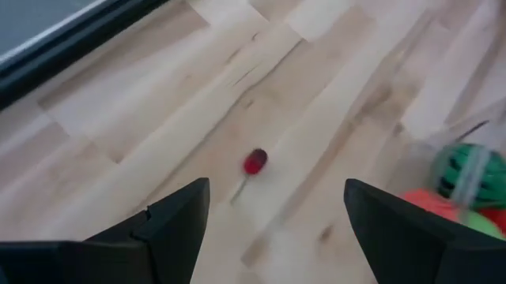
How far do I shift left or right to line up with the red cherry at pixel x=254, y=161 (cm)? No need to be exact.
left: 1 centimetre

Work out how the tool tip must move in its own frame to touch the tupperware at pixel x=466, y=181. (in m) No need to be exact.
right: 0.18 metres, then down: 0.05 metres, then forward: 0.11 metres

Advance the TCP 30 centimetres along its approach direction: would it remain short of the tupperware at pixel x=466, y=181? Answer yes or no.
no

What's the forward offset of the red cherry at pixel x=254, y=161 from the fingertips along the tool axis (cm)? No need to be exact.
11 centimetres

